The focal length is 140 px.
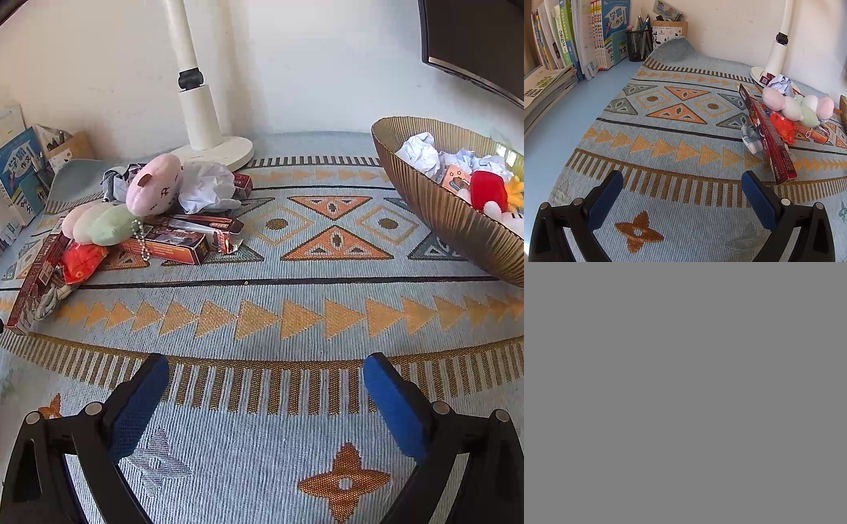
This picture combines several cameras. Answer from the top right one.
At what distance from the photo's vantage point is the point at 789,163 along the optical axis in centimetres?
11.2

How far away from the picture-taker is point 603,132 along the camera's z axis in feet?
0.567

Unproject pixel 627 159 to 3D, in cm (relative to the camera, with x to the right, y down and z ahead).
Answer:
(-6.5, 3.3, 14.7)

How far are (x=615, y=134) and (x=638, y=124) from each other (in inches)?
1.40

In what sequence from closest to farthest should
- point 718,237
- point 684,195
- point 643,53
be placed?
point 718,237
point 684,195
point 643,53

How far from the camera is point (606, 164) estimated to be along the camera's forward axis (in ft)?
0.459

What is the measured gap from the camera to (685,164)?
15.0 cm

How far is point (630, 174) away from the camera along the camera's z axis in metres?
0.136

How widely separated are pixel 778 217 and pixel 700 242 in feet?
0.245

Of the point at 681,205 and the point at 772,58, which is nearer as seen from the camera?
the point at 681,205

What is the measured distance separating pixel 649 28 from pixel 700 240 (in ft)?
1.485

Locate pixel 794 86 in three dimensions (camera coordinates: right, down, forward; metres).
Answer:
(0.311, -0.125, 0.302)

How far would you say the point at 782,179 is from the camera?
10.6 cm

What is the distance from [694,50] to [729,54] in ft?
0.381

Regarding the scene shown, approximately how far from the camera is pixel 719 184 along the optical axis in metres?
0.135

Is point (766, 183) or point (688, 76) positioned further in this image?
point (688, 76)

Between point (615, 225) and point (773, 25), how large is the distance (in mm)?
553

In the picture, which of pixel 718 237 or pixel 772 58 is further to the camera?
pixel 772 58

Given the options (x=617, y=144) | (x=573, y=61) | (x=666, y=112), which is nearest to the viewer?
(x=617, y=144)

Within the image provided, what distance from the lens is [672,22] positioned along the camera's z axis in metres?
0.270

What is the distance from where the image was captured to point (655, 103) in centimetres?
22.1

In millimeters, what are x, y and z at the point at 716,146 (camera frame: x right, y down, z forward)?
(38, 19, 169)

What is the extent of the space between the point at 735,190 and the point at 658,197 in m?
0.078
